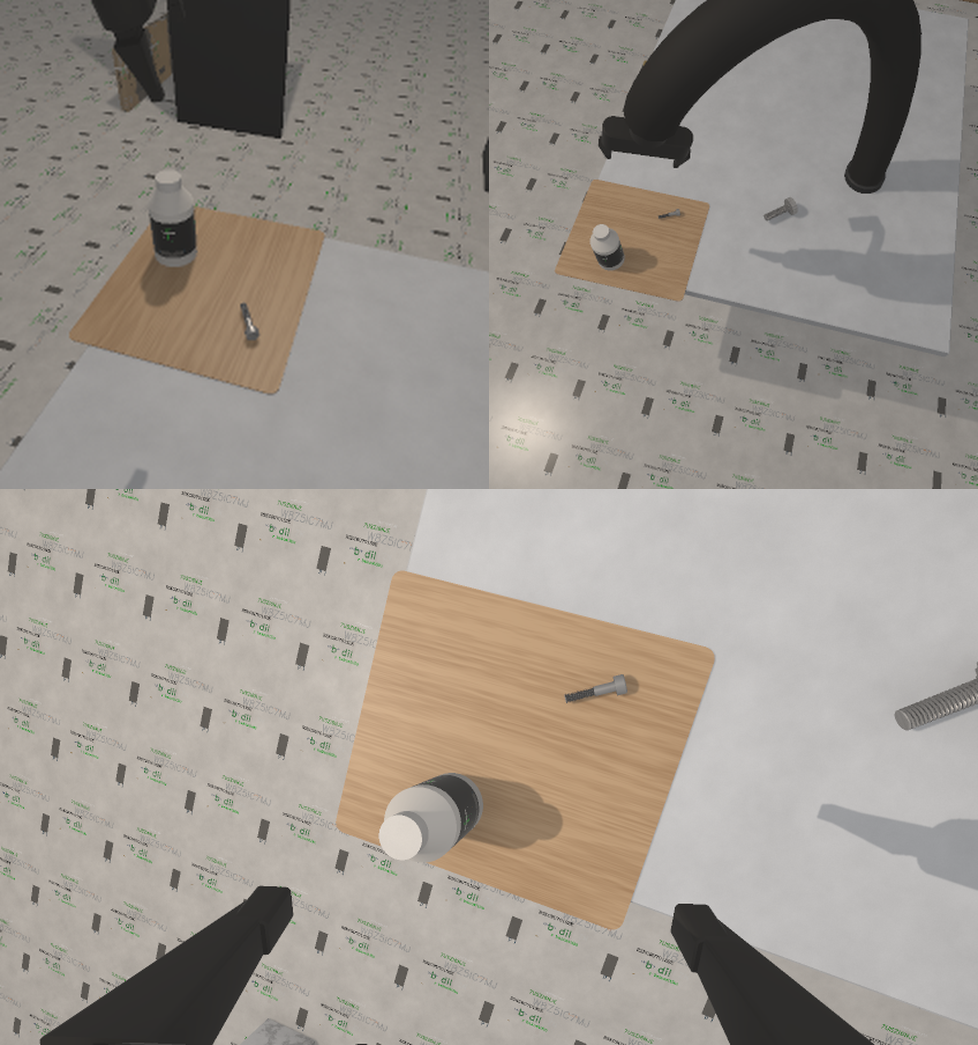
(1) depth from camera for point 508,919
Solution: Roughly 1.083 m.
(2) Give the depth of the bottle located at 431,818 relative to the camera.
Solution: Roughly 0.342 m.
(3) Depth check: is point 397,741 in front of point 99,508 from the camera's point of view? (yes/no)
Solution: Yes.
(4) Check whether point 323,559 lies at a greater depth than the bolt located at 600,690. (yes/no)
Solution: Yes.
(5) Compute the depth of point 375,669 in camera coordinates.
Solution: Roughly 0.443 m.
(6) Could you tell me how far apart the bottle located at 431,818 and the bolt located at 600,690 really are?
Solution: Roughly 0.166 m.
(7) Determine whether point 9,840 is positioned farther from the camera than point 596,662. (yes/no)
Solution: Yes.
